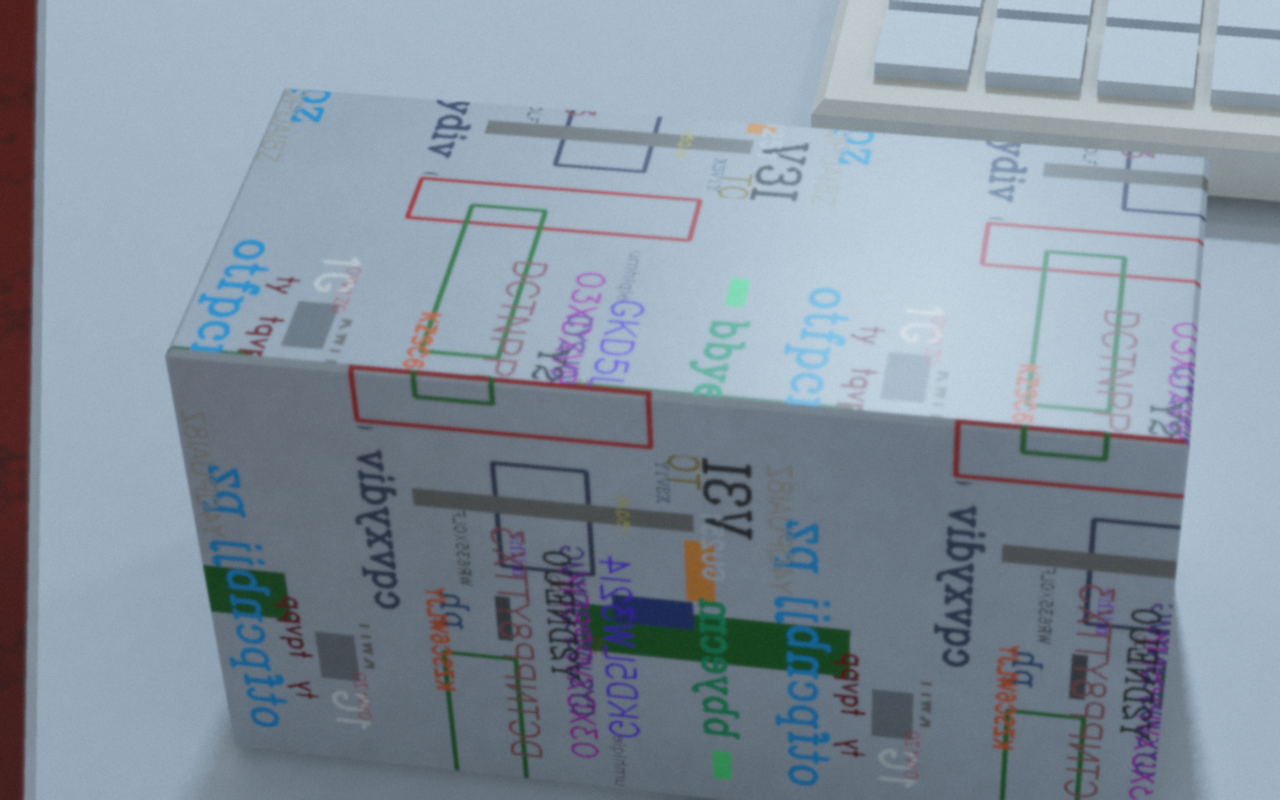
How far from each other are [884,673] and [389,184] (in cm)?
9.3

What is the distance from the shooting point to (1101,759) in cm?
41.5

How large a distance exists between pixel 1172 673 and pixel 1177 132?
113 millimetres

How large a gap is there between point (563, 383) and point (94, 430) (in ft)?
0.439

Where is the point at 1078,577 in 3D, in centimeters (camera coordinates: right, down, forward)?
(5.5, 2.2, 39.4)

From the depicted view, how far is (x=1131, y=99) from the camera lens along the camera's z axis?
0.530 meters

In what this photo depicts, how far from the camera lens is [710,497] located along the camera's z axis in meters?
0.396

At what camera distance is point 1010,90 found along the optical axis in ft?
1.750

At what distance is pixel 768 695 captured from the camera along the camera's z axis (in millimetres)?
418

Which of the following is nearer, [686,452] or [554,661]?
[686,452]

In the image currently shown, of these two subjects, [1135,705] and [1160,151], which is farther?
[1160,151]

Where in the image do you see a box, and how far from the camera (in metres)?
(695, 450), 0.391 metres

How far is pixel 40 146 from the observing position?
557 mm

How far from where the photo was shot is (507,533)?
406mm

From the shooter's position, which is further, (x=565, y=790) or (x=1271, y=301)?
(x=1271, y=301)

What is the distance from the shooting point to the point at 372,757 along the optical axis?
441 mm

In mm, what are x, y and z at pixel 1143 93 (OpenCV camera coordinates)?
(85, -52, 530)
